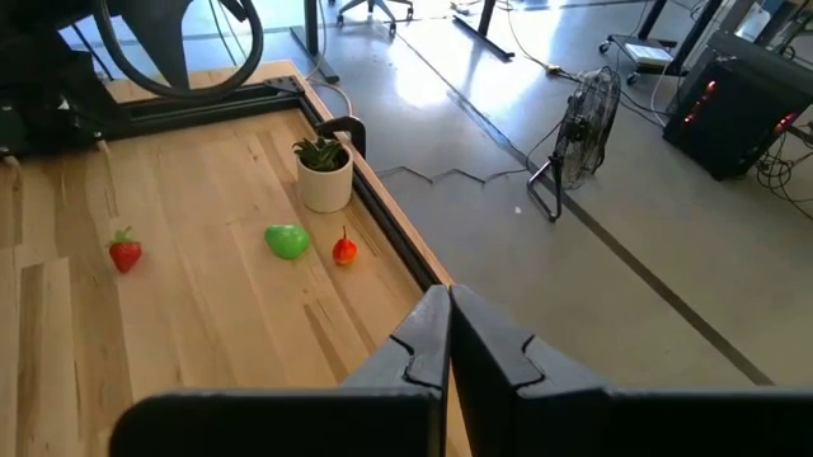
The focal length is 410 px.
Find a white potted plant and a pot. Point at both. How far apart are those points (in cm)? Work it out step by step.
White potted plant: at (323, 158), depth ≈ 55.2 cm
Pot: at (325, 185), depth ≈ 55.3 cm
Offset across the image ≈ 3.8 cm
Depth offset = 55.3 − 55.2 = 0.1 cm
Straight-line distance = √(offset across the image² + depth offset²) = √(3.8² + 0.1²) = 3.8 cm
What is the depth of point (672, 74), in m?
3.089
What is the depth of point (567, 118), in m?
1.766
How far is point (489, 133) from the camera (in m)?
2.378
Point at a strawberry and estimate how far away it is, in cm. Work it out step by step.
Position in the image: (122, 248)
Opposite edges: (116, 231), (133, 265)
Apparent span = √((133 − 116)² + (265 − 231)²) = 38 px
True span ≈ 4.4 cm
Depth = focal length × true span ÷ apparent span = 410 × 4.4 ÷ 38 = 47.5 cm
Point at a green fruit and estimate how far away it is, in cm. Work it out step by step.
Position in the image: (286, 239)
Opposite edges: (273, 251), (298, 226)
Apparent span = √((298 − 273)² + (251 − 226)²) = 35 px
True span ≈ 4.5 cm
Depth = focal length × true span ÷ apparent span = 410 × 4.5 ÷ 35 = 52.7 cm
